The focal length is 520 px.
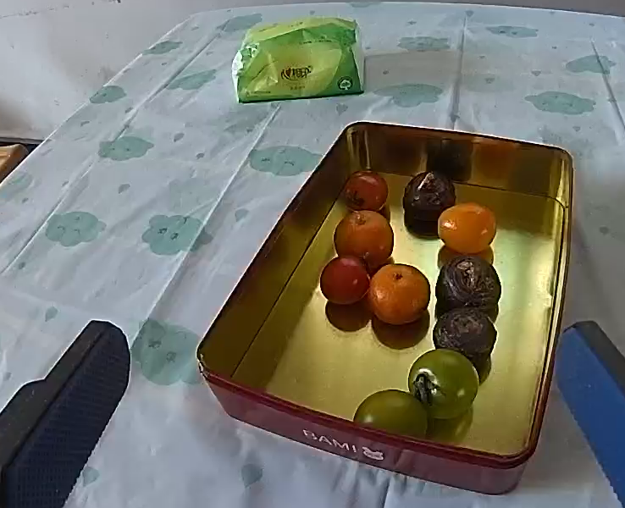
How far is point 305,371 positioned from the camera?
310 mm

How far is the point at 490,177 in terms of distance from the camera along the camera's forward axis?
0.384 meters

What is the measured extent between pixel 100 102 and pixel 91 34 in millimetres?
777

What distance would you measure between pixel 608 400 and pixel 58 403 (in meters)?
0.100

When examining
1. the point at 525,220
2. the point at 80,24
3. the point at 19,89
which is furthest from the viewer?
the point at 19,89

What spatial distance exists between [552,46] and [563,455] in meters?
0.501

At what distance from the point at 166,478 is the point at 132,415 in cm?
5.0

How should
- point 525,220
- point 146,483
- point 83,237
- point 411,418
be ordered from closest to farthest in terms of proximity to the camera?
point 411,418 → point 146,483 → point 525,220 → point 83,237

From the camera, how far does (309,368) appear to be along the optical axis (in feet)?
1.020

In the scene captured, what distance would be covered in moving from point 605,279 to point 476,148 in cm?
13.7

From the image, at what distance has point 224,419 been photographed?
0.964ft

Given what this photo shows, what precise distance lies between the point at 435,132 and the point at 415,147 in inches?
0.86

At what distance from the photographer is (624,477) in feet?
0.243

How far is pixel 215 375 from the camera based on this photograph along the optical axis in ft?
0.865

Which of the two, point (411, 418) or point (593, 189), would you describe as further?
point (593, 189)

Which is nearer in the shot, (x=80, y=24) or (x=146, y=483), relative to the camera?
(x=146, y=483)

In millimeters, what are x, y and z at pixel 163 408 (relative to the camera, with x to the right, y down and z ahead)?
(-91, 97, 303)

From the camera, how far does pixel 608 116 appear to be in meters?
0.438

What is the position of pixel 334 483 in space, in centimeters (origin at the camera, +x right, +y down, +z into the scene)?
(1.0, 12.2, 25.8)

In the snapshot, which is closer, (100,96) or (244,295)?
(244,295)

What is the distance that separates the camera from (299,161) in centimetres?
46.0

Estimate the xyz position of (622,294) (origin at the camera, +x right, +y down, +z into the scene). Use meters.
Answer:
(0.203, 0.033, 0.301)

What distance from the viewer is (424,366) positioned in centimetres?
26.4
